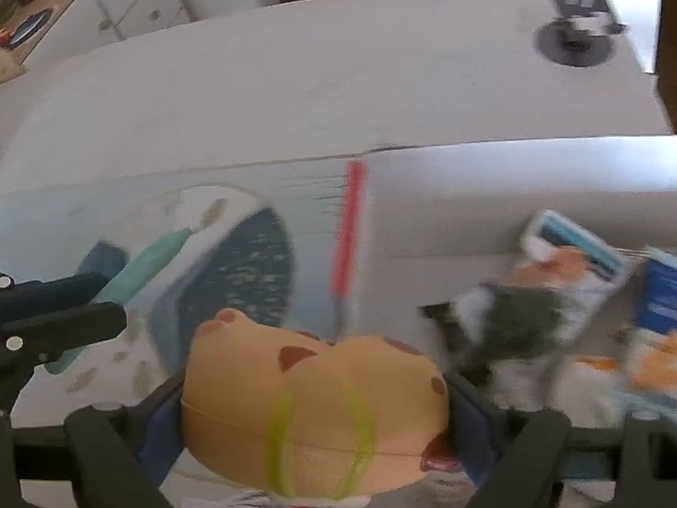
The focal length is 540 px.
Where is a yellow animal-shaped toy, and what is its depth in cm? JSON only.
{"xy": [286, 413], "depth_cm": 10.1}
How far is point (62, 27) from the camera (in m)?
0.897
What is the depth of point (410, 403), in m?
0.109
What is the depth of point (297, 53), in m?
0.562
